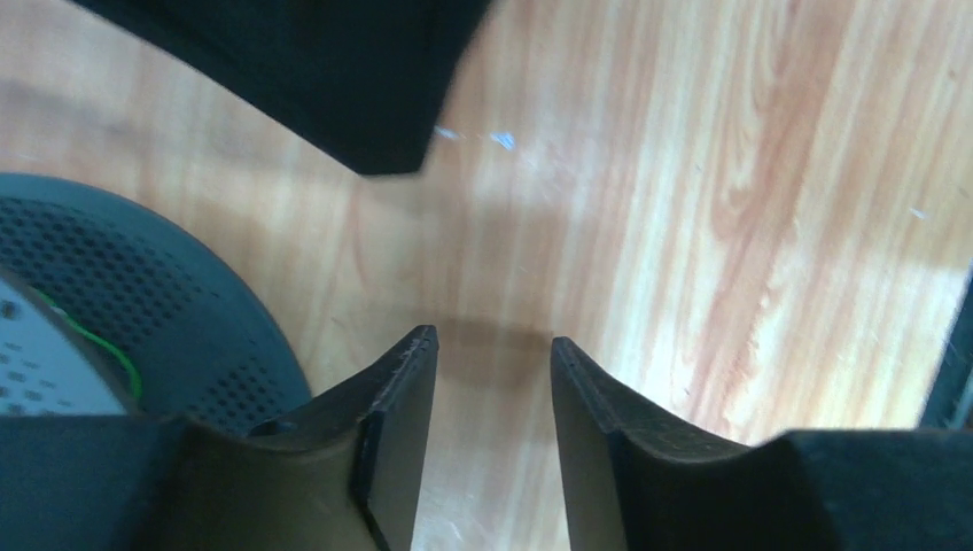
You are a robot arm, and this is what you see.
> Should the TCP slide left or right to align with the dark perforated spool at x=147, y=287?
Left.
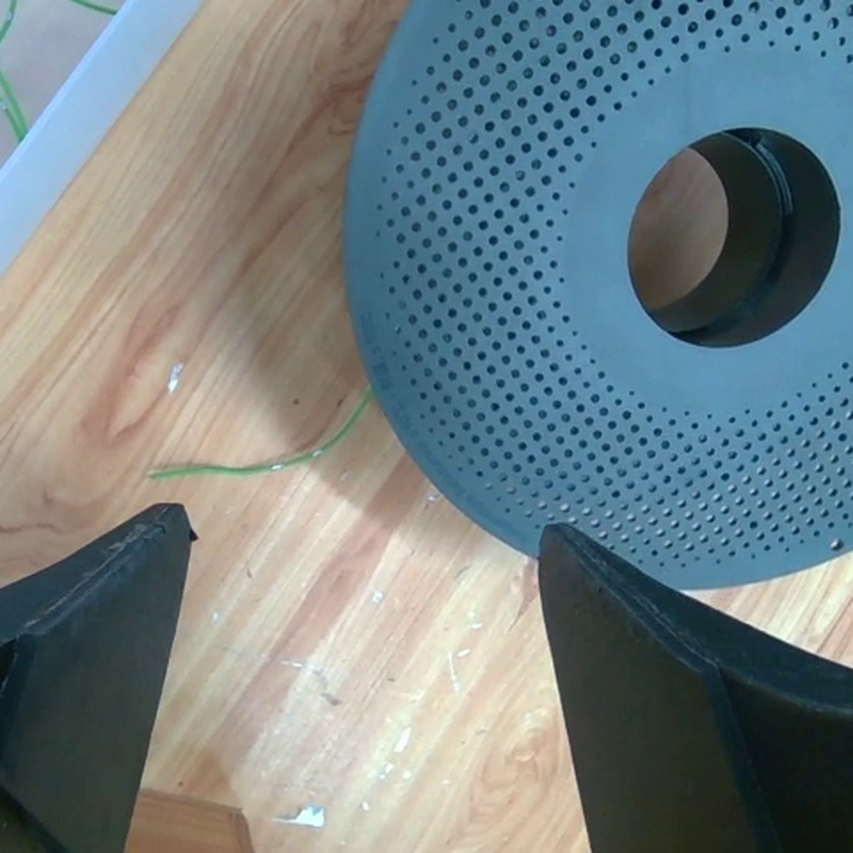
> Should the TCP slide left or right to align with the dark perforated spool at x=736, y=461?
Right.
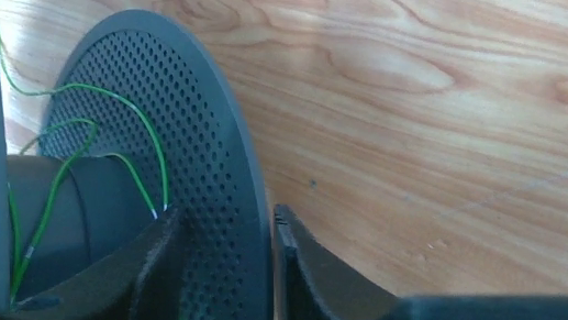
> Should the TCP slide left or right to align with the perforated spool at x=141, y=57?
Left.
